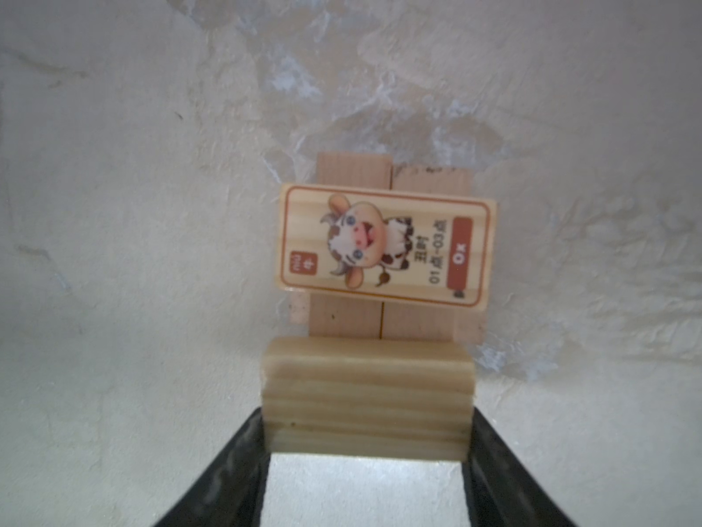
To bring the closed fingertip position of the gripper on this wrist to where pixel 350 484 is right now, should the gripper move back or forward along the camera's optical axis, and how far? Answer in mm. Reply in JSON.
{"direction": "forward", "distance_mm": 40}

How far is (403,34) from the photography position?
118 millimetres

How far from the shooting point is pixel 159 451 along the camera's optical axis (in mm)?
147

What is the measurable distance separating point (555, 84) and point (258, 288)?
14.4 cm

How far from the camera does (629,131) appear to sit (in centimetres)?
10.9

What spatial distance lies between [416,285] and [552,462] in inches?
4.21

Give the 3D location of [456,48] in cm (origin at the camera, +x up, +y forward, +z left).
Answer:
(8.0, 11.5, -4.2)

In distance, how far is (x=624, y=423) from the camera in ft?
0.383

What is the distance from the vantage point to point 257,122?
5.07 inches

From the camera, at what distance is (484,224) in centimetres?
7.7

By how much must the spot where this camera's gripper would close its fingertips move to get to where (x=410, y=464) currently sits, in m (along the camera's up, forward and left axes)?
(-0.033, 0.035, -0.023)

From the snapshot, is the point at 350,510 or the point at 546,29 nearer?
the point at 546,29

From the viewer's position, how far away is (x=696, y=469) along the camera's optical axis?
11.4 centimetres

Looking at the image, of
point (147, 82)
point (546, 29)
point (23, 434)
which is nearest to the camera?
point (546, 29)

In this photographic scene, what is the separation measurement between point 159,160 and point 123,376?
9.6 cm

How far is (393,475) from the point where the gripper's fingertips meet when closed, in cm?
5.6

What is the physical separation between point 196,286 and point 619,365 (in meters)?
0.182

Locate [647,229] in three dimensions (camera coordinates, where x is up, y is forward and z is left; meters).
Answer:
(0.012, 0.110, -0.116)

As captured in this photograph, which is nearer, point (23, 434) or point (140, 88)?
point (140, 88)

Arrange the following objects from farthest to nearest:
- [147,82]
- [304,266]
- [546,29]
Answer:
[147,82], [546,29], [304,266]

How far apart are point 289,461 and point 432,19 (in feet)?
0.612

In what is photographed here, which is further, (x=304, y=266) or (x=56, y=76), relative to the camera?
(x=56, y=76)

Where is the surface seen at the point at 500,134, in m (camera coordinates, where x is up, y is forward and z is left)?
(0.048, 0.115, -0.060)

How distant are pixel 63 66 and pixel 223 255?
0.356ft

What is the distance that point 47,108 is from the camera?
142mm

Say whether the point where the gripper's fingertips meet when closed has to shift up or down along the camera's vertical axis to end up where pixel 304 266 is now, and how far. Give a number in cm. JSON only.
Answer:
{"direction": "up", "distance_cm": 4.8}

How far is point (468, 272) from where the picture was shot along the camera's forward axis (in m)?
0.079
